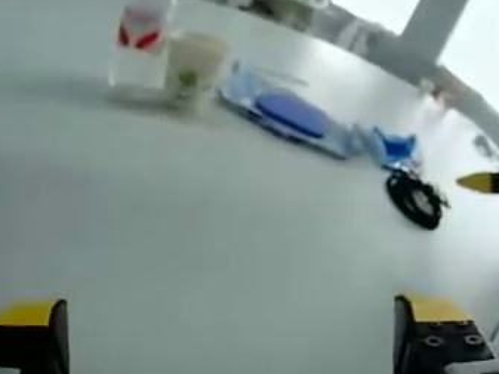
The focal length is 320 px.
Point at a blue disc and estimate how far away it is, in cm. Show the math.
Position in the image: (282, 107)
Opposite edges: (259, 95), (328, 129)
Size in the image = √((328 - 259)² + (129 - 95)²) = 77 px
Actual size ≈ 11.2 cm
Depth = focal length · actual size / size in the image = 320 · 11.2 / 77 = 46.5 cm
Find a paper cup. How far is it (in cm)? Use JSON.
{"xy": [196, 55], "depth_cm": 31.7}
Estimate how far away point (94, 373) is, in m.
0.134
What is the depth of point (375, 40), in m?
2.556
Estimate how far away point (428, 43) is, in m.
2.297
